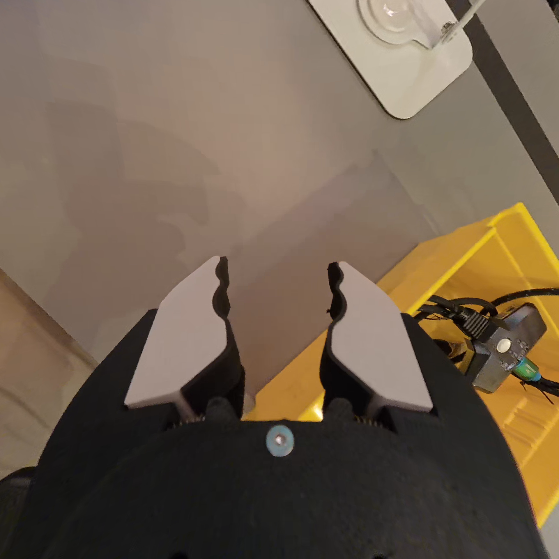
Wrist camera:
Determine whether the spot at column 506, row 279 or the spot at column 394, row 390 is closer to the camera. Format: JSON -> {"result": "spot at column 394, row 390"}
The spot at column 332, row 327 and the spot at column 472, row 45: distance, in mm? Format: JSON -> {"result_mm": 473}
Does the spot at column 293, row 49 appear deeper in the image than the spot at column 348, row 341? Format: JSON -> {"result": true}
the depth at the spot at column 346, row 258, in mm? Format: JSON -> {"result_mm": 271}
Out of the spot at column 332, row 327 and the spot at column 472, row 45, which is closer in? Format: JSON -> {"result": "spot at column 332, row 327"}
Please determine how far apart the spot at column 506, row 279 and the spot at column 346, row 258 are. [mm] Format: JSON -> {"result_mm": 158}
how far apart the spot at column 293, row 49 and the spot at column 394, row 390
[mm] Format: JSON -> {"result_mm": 348}
